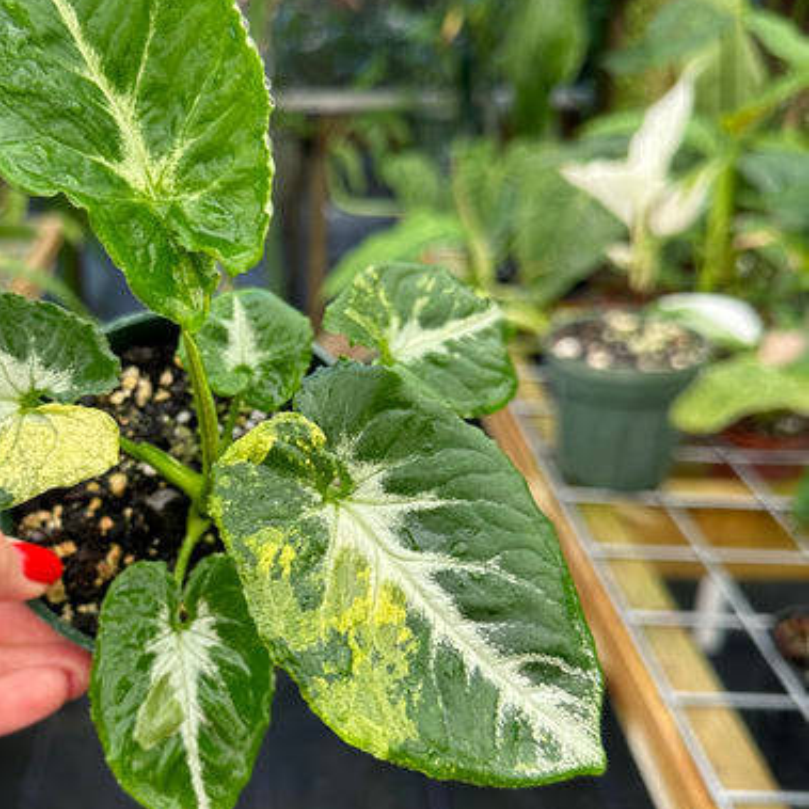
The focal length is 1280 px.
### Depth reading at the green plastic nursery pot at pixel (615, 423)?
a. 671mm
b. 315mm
a.

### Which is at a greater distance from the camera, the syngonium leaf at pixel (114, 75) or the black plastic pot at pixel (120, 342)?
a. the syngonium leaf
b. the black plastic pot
b.

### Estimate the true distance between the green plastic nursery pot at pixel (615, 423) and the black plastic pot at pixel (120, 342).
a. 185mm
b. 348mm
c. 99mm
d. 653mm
b.

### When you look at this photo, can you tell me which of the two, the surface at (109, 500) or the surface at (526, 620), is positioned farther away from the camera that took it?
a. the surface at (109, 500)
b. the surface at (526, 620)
a.

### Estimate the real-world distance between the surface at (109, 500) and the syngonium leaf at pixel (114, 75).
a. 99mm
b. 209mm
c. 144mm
c.

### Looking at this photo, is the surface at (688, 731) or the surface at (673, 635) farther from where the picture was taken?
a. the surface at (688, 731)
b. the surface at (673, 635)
b.

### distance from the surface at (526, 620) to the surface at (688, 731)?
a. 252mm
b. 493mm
a.

